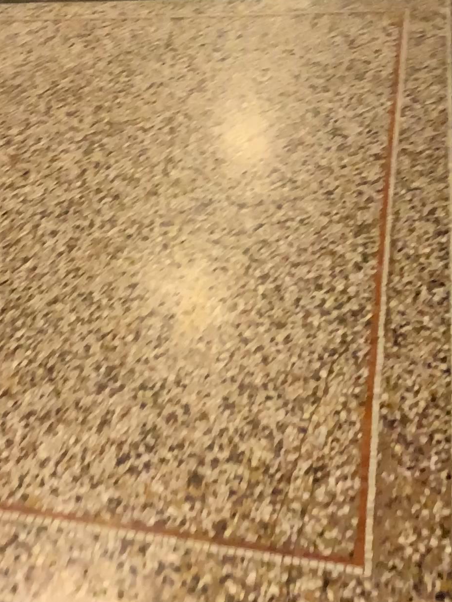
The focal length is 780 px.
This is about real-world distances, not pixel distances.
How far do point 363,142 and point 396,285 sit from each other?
2.22 feet

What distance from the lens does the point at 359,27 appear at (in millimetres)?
3083

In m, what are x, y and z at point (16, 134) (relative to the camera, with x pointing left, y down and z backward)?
(0.74, -0.59, -2.71)

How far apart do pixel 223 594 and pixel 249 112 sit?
5.62 ft

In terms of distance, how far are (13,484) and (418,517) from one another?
0.82 m

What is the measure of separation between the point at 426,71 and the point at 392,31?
1.19 ft

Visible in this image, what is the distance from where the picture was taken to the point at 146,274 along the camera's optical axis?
6.87ft

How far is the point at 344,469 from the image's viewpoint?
63.2 inches

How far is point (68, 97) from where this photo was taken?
9.44 feet

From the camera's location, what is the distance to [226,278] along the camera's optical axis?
80.9 inches

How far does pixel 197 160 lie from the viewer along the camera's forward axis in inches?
97.7

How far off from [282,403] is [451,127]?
1.23 metres

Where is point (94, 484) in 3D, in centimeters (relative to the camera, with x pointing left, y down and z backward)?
(27, 38, -163)

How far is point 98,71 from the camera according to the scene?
301cm

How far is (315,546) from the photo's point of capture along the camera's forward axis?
4.88ft

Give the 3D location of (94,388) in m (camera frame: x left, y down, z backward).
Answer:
(0.31, 0.20, -1.82)

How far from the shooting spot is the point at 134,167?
8.13ft

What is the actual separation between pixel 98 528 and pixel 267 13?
2.43m
